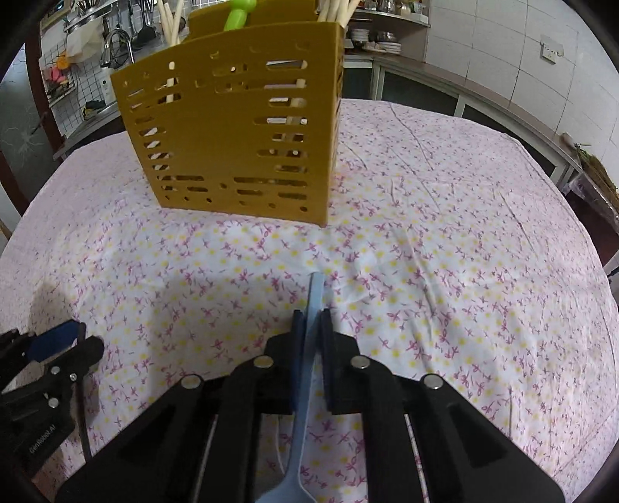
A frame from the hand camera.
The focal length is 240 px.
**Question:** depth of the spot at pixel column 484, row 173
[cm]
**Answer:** 21.7

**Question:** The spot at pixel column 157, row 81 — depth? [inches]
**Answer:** 3.6

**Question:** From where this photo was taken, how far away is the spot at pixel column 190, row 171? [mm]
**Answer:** 147

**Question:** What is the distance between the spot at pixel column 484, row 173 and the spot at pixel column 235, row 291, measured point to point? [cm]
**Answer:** 29.2

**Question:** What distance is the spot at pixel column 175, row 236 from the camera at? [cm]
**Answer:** 15.9

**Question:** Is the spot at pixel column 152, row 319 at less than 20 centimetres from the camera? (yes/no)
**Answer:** Yes.

